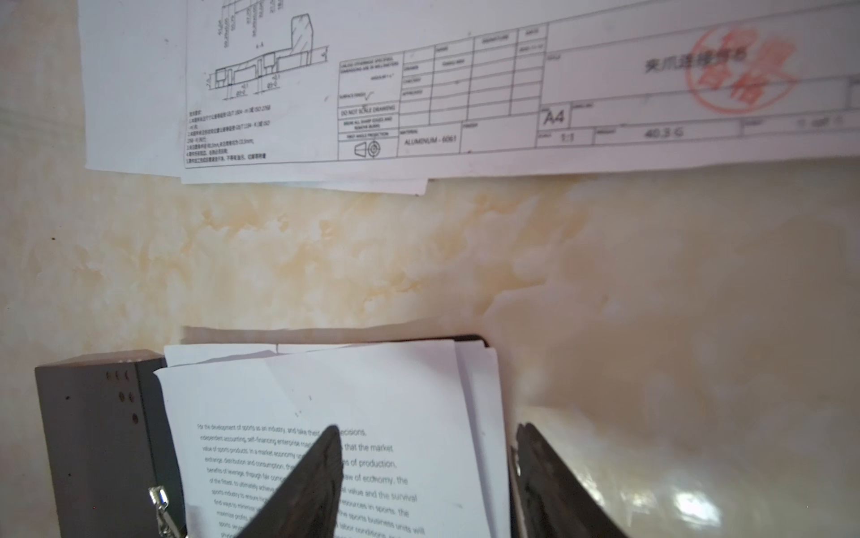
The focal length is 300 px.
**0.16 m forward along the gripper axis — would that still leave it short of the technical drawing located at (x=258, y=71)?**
No.

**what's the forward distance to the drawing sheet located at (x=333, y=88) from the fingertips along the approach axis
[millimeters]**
93

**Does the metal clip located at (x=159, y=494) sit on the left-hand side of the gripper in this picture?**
Yes.

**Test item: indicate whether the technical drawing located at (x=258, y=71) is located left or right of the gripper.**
left

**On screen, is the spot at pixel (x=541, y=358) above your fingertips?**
Yes.

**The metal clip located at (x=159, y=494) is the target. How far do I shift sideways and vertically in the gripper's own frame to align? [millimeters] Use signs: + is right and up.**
(-180, -130)

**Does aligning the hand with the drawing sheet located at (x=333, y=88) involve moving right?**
No.

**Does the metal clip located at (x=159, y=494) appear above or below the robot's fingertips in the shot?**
Below.

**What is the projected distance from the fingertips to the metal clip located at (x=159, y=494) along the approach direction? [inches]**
2.3

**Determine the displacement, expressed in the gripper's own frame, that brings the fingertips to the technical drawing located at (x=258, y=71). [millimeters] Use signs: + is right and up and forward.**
(-85, 103, 119)

